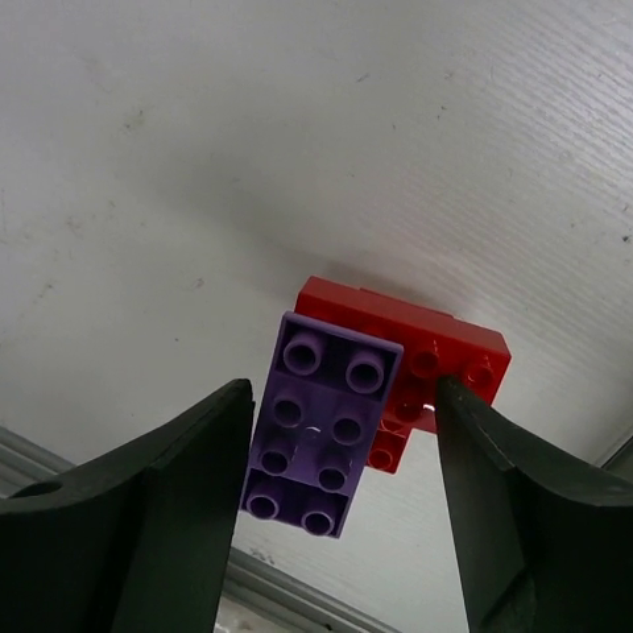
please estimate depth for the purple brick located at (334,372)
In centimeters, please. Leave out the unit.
13.9
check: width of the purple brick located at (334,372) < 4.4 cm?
yes
